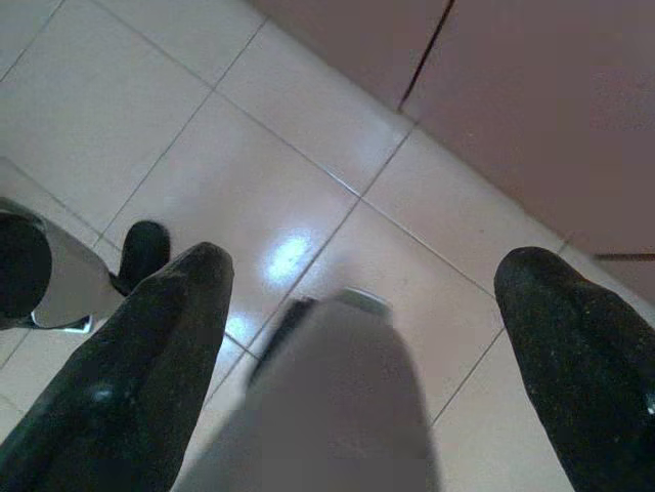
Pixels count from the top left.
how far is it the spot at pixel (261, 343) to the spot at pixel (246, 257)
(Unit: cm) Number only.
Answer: 13.6
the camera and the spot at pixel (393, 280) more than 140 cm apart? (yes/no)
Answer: no
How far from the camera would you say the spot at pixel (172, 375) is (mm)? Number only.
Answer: 67
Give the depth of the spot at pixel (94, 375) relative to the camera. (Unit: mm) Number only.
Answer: 58
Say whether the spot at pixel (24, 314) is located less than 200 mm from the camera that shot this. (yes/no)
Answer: no
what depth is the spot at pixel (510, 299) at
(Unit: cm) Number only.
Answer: 9.4
